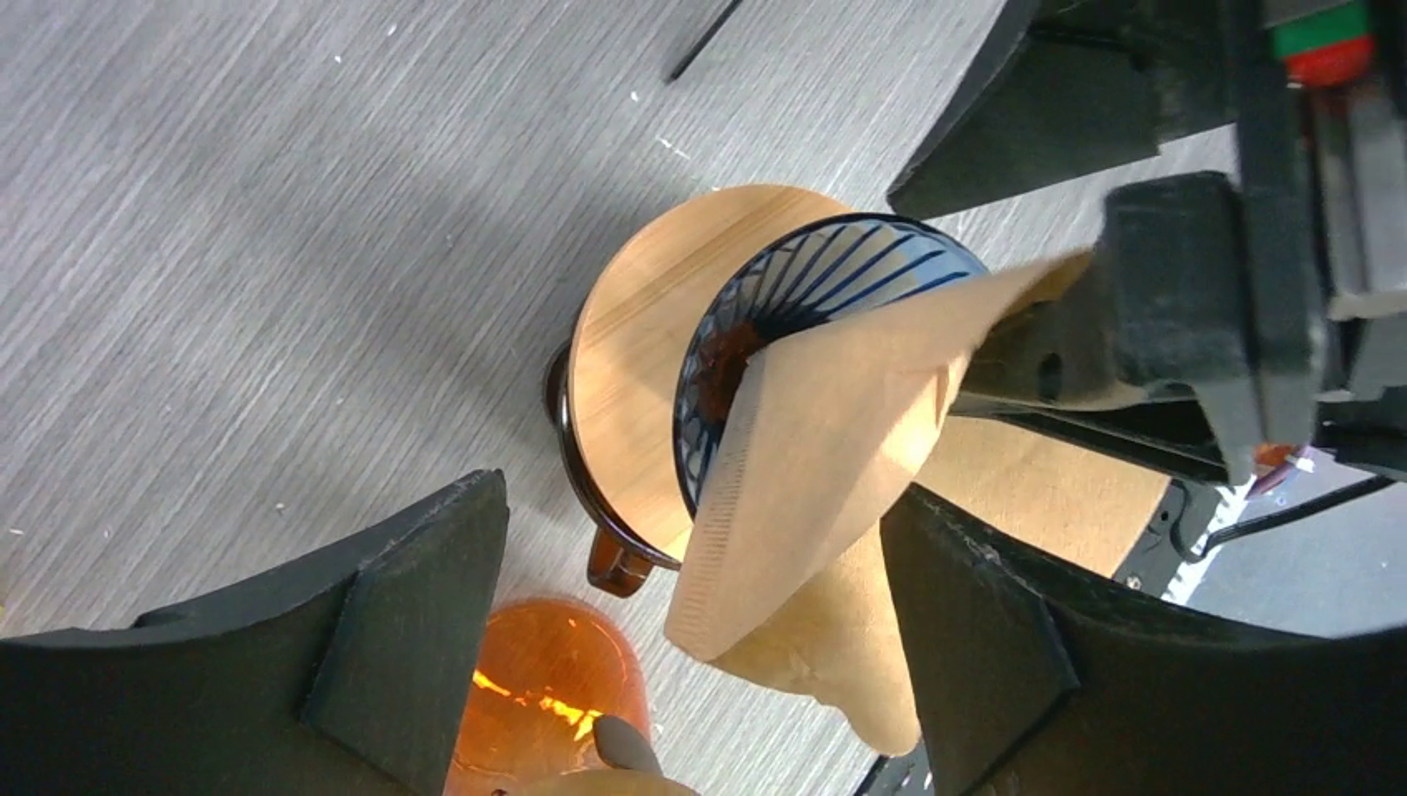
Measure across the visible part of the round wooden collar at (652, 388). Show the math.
Physical size ≈ 11.1 cm
Edges: (590, 517), (753, 184)
Size in pixels = √((753 - 590)² + (517 - 184)²) = 371 px
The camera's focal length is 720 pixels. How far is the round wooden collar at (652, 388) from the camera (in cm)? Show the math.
Distance = focal length · physical size / size in pixels = 720 · 11.1 / 371 = 21.5 cm
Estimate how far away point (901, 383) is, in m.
0.121
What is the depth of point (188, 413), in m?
0.252
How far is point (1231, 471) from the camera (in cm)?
13.1
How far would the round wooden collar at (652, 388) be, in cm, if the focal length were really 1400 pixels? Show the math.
Distance = focal length · physical size / size in pixels = 1400 · 11.1 / 371 = 41.9 cm
